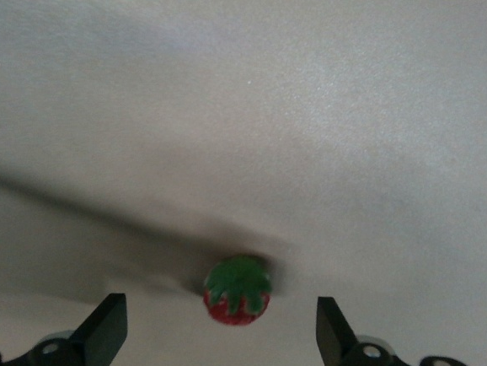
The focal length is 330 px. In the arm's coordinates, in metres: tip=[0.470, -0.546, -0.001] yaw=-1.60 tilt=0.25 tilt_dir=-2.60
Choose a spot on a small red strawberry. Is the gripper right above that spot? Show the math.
Small red strawberry: pixel (237, 284)
Where the gripper would land: (221, 307)
Offset right in the picture ~ 0.006 m
Offset up in the picture ~ 0.026 m
Picture right, in the arm's axes = (cos(yaw), sin(yaw)) = (cos(-1.60), sin(-1.60)) = (-0.029, -1.000)
Picture up, in the arm's axes = (-sin(yaw), cos(yaw)) = (1.000, -0.029)
Move = offset right * picture right + offset up * picture up = 0.006 * (-0.029, -1.000) + 0.026 * (1.000, -0.029) = (0.026, -0.007) m
Target = tip + move = (0.470, -0.546) + (0.026, -0.007) = (0.496, -0.553) m
Length of the move = sqrt(0.026**2 + (-0.007)**2) = 0.027 m
Lined up (within 0.02 m)? 0.027 >= 0.02, so no
